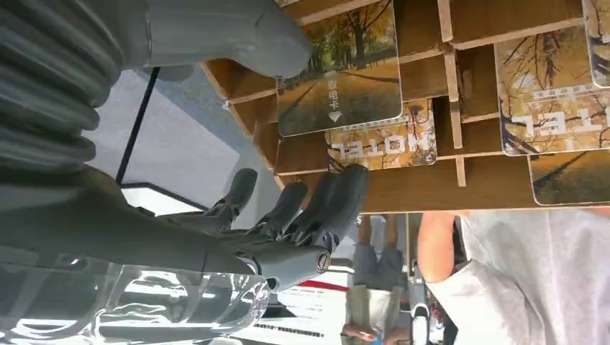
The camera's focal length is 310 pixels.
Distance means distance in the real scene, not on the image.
Question: Measure how far the point at (x=419, y=136) and the point at (x=249, y=108) are from each other.
Answer: 3.3 inches.

Question: How far from the camera would you say the point at (x=552, y=114) is?
Answer: 4.4 inches.

Question: What's the z-distance of the point at (x=524, y=95) from the camera?
Answer: 4.6 inches.

Question: How far off is the point at (x=592, y=195) from whoever took this picture?
Answer: 4.6 inches.

Question: How far is the point at (x=552, y=114) to the point at (x=315, y=59)?
Answer: 3.6 inches.

